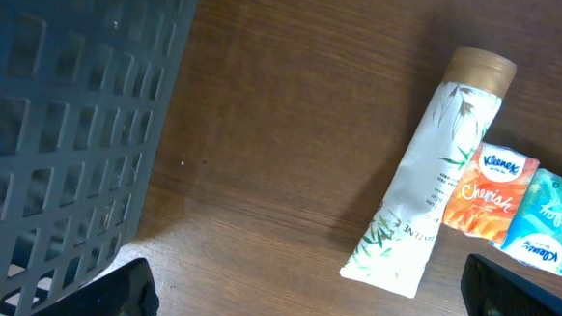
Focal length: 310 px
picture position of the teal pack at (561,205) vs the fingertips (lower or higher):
higher
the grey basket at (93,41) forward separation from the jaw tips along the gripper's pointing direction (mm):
114
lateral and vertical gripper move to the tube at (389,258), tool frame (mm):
67 right and 115 down
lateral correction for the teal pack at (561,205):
right
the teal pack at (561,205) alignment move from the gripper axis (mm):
200 right and 66 down
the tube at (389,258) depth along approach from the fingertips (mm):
130
